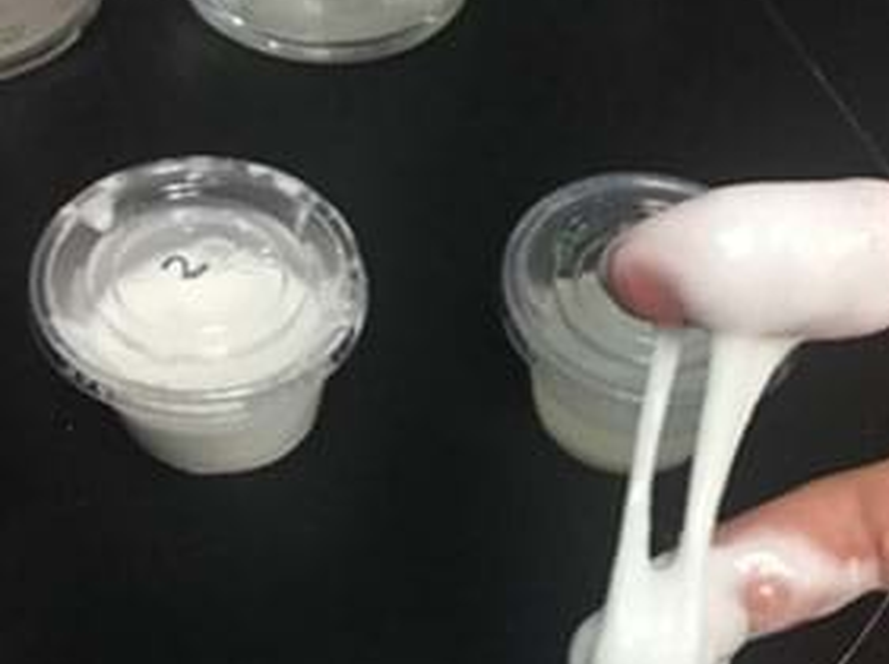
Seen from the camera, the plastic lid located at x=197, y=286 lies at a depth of 48.7 cm.
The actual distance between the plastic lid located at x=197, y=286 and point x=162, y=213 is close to 1.9 cm.
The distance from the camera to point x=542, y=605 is 49.1 cm.
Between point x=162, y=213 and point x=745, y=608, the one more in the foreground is point x=745, y=608.
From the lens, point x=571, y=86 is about 55.9 cm away.
